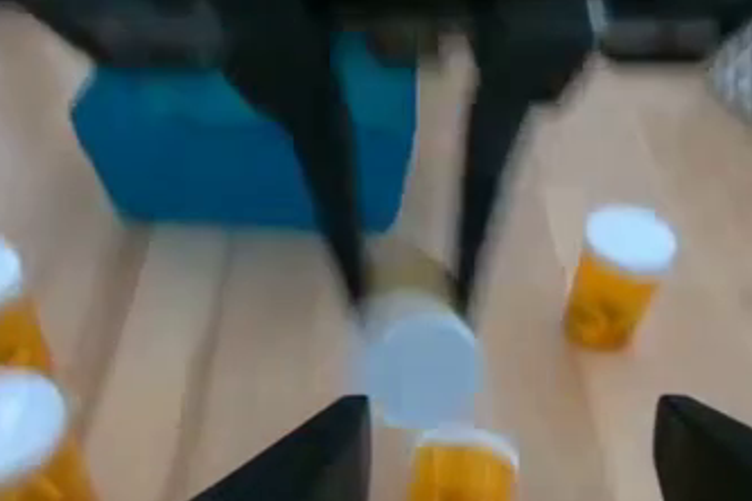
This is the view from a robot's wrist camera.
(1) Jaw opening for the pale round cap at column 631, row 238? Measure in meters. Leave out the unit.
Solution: 0.044
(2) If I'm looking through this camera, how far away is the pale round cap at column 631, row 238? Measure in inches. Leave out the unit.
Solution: 13.9
